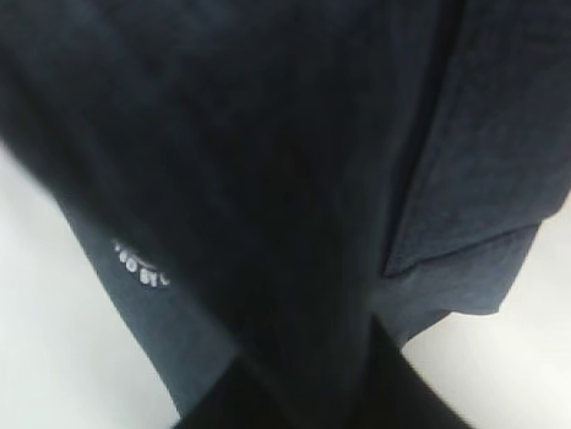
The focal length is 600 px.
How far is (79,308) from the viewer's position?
0.744ft

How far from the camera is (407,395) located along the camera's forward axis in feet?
0.270

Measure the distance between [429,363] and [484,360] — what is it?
0.066ft

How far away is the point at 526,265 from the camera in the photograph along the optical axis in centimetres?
23.2

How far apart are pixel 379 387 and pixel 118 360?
0.158 meters

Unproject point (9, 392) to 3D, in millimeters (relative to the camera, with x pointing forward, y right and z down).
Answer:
(219, -95, 61)

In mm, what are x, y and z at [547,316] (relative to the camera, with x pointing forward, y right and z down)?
(227, 98, 38)

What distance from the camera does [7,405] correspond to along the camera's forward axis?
217mm

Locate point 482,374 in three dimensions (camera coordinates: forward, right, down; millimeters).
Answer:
(220, 71, 57)

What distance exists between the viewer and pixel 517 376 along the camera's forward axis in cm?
22.0

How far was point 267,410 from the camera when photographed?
0.080m

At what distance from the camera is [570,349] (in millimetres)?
223

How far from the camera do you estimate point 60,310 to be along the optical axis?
22.6cm

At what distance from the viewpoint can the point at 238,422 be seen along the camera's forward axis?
0.253 ft
